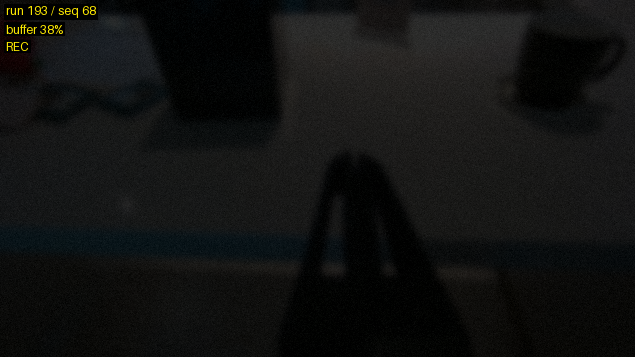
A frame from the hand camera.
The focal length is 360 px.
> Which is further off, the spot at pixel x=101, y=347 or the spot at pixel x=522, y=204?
spot at pixel x=101, y=347
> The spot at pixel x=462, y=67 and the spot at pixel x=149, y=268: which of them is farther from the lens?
spot at pixel x=149, y=268
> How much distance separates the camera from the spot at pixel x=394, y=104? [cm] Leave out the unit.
47.5
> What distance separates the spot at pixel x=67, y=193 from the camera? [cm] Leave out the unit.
37.6
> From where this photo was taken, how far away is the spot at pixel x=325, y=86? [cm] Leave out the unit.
51.8
